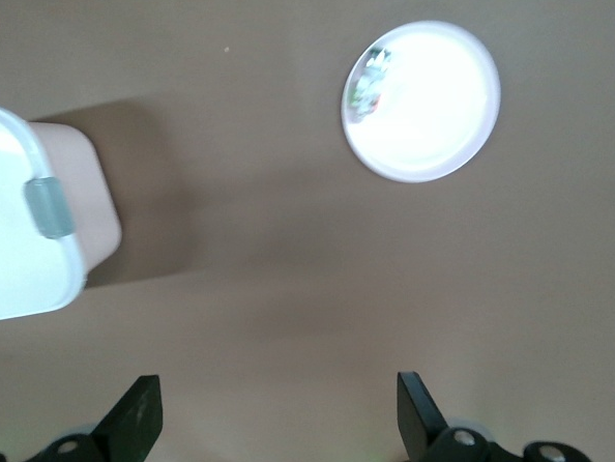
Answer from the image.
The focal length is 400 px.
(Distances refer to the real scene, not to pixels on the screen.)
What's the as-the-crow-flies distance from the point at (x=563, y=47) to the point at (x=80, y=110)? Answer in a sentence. The distance of the point at (x=563, y=47) from the point at (x=80, y=110) is about 62.2 cm.
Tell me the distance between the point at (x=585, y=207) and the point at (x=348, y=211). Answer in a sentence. The estimated distance from the point at (x=348, y=211) to the point at (x=585, y=207) is 30.6 cm.
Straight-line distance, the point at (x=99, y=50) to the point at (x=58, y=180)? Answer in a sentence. The real-world distance between the point at (x=99, y=50) and the point at (x=58, y=180) is approximately 20.5 cm.
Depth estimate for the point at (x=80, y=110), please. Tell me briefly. The depth of the point at (x=80, y=110) is 55.1 cm.
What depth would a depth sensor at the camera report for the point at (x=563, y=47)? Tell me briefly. The depth of the point at (x=563, y=47) is 46.9 cm.
